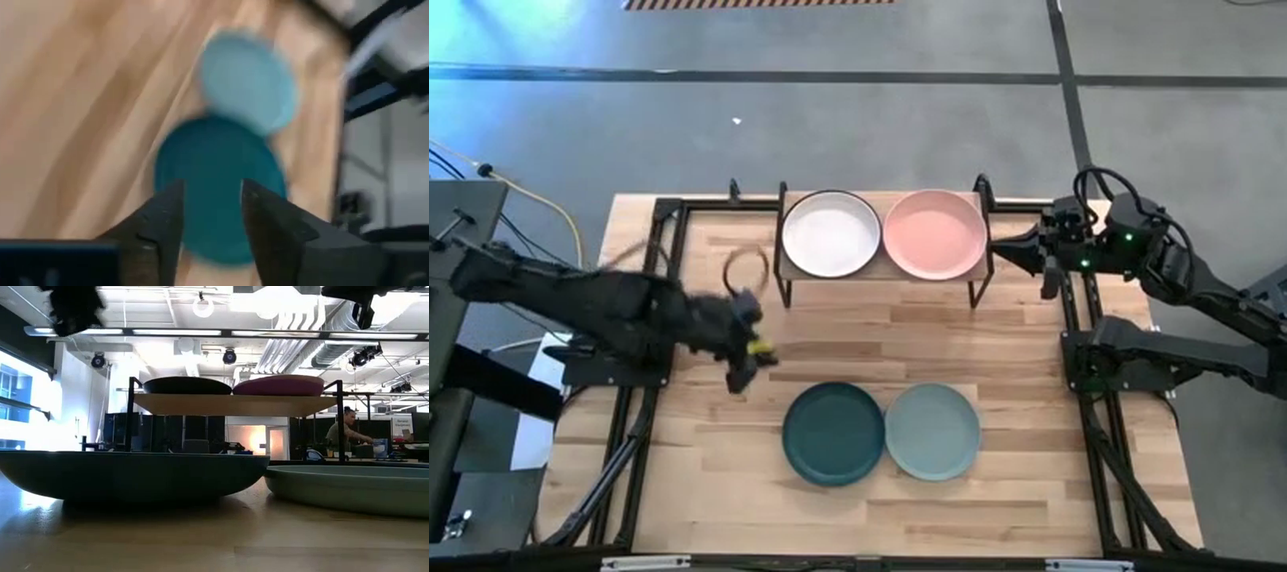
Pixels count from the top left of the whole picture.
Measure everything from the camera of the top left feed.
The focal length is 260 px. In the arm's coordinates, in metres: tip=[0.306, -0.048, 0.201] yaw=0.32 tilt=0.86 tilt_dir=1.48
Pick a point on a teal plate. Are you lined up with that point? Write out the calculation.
Teal plate: at (215, 183)
Where the gripper would land if lowered vertically: (122, 232)
Offset right in the picture: about 0.122 m
Offset up in the picture: about 0.072 m
Picture right, in the arm's axes = (cos(yaw), sin(yaw)) = (cos(0.32), sin(0.32)) = (0.949, 0.315)
Picture up, in the arm's axes = (-sin(yaw), cos(yaw)) = (-0.315, 0.949)
Move = offset right * picture right + offset up * picture up = 0.122 * (0.949, 0.315) + 0.072 * (-0.315, 0.949) = (0.093, 0.107) m
Goal = tip + move = (0.306, -0.048) + (0.093, 0.107) = (0.399, 0.059) m
Length of the move = sqrt(0.093^2 + 0.107^2) = 0.142 m
Lined up (within 0.02 m)? 0.142 >= 0.02, so no
